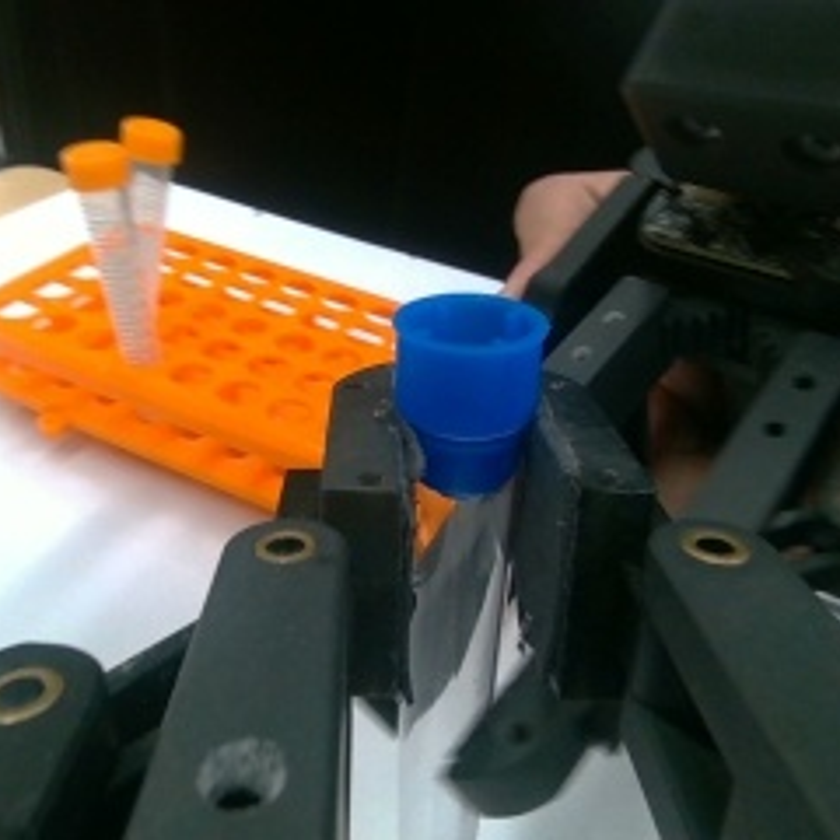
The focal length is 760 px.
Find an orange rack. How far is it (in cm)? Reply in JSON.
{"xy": [267, 330], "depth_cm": 33.4}
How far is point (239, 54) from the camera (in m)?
1.187
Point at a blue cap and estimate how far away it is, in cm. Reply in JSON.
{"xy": [460, 418], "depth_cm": 8.8}
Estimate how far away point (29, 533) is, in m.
0.290
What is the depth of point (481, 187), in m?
1.072
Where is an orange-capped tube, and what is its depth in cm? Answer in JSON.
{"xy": [92, 162], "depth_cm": 25.4}
